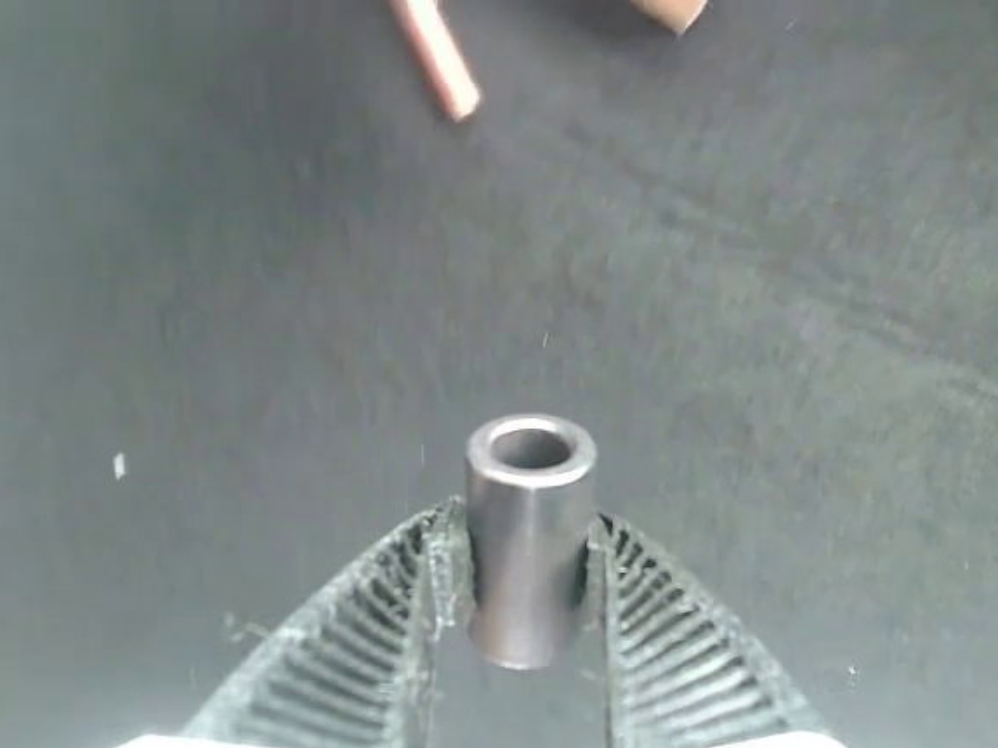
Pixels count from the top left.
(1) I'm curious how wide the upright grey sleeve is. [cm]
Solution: 2
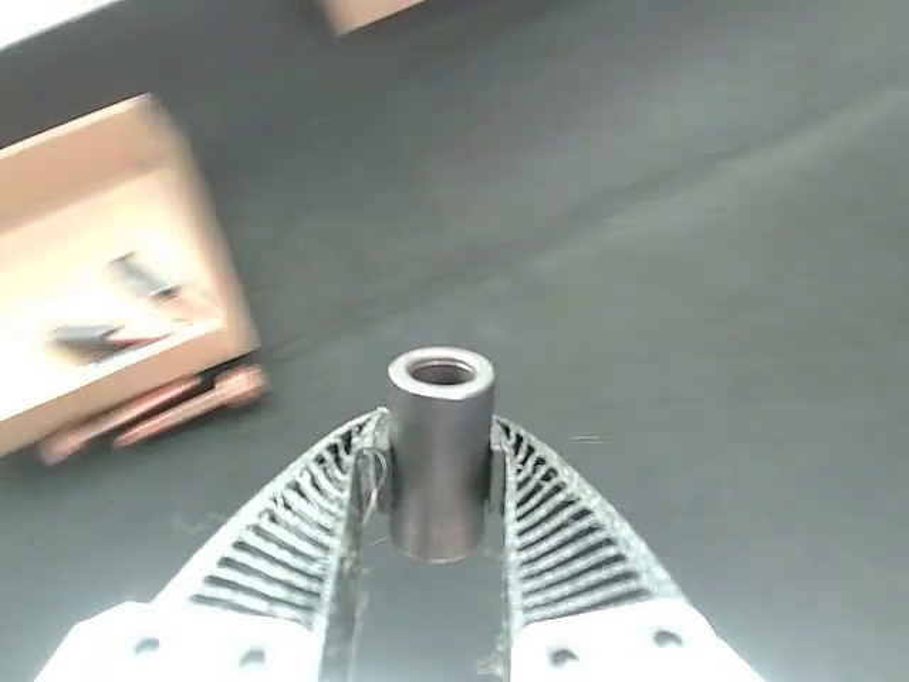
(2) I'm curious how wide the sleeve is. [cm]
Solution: 2
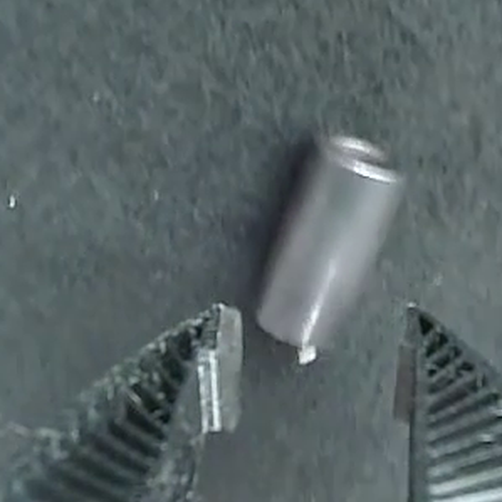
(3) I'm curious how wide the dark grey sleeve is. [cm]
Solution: 2
